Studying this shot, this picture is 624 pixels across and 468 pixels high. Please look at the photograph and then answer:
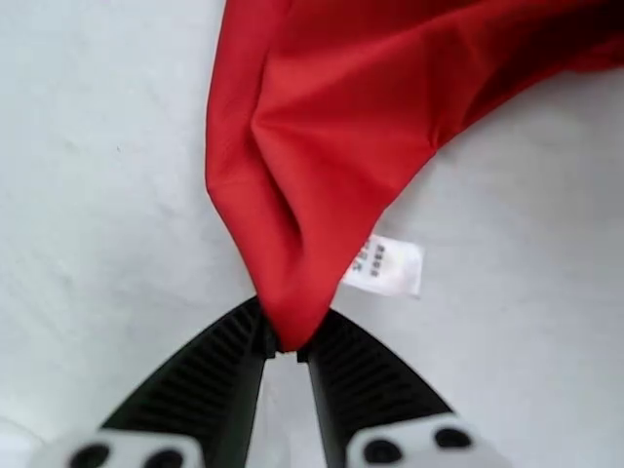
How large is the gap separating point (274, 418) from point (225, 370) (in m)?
0.08

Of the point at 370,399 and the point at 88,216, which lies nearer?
the point at 370,399

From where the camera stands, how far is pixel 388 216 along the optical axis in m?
0.16

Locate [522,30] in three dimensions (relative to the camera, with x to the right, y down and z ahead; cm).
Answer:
(5.8, -5.7, 12.3)

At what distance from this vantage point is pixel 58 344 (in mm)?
202

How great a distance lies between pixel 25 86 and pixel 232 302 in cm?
14.0

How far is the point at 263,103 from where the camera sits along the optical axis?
14.2cm

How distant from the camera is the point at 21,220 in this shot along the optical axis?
0.674 feet

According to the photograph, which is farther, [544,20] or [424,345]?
[424,345]

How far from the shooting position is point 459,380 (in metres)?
0.15

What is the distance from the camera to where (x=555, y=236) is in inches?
5.53

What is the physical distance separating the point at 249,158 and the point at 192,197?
44 mm

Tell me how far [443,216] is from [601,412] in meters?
0.08

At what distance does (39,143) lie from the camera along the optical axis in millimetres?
201

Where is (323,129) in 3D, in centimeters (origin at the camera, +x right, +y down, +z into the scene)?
(0.4, -3.3, 13.8)

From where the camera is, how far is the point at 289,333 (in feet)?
0.39

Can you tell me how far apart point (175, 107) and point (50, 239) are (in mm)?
86

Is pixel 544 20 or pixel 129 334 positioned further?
pixel 129 334

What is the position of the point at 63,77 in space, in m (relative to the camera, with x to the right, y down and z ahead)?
(-0.109, -0.069, 0.195)

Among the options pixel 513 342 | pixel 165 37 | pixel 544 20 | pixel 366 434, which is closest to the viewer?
pixel 366 434

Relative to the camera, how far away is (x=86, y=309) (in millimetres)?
196

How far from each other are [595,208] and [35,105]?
8.98 inches

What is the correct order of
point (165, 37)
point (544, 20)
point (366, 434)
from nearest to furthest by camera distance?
point (366, 434) < point (544, 20) < point (165, 37)
